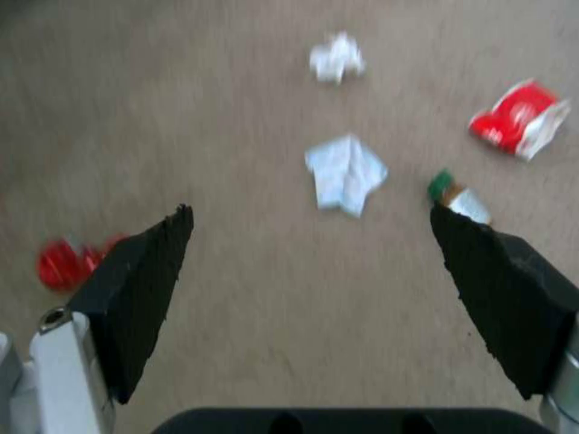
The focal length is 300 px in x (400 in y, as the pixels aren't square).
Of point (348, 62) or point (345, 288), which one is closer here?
point (345, 288)

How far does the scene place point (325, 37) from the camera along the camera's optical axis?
1.992 ft

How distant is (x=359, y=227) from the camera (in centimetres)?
45.2

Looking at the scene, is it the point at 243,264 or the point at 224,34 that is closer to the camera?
the point at 243,264

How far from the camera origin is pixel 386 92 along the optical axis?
557 millimetres

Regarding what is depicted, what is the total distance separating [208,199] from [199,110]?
144 mm

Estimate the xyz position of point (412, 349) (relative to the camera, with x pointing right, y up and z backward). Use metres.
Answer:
(0.162, -0.133, -0.391)

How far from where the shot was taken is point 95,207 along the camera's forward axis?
45.2 centimetres

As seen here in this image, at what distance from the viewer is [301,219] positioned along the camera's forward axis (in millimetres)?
454

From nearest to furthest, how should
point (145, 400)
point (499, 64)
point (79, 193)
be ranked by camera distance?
point (145, 400) → point (79, 193) → point (499, 64)

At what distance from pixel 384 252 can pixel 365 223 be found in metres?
0.04

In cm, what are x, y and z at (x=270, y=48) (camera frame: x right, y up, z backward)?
(-4.2, 25.4, -59.0)

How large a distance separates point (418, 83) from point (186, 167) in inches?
17.66

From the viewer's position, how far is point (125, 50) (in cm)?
57.4

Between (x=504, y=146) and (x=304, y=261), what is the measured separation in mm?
376

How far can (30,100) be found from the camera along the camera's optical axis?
1.697 ft

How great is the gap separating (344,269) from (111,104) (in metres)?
0.46

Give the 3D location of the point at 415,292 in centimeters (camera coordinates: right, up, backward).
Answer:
(17.7, -8.1, -41.9)

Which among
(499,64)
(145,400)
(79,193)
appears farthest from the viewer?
(499,64)

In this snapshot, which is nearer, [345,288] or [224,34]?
[345,288]

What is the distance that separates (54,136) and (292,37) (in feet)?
1.49

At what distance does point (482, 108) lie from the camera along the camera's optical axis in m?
0.55

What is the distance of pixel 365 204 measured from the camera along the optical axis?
46.6cm
